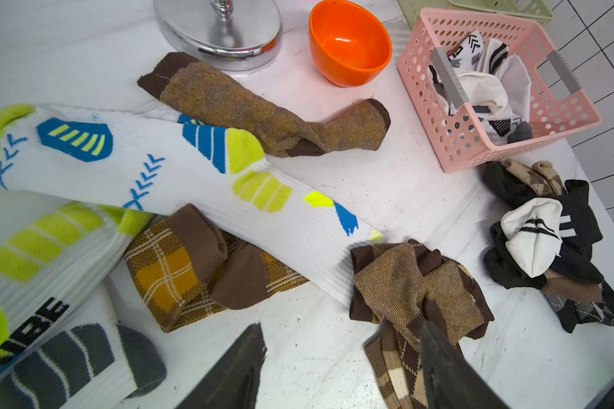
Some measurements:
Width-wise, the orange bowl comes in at 10.6 cm.
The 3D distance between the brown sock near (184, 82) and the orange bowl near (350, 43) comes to 22.6 cm.
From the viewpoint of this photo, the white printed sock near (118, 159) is 19.8 cm away.
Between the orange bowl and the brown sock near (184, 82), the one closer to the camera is the brown sock.
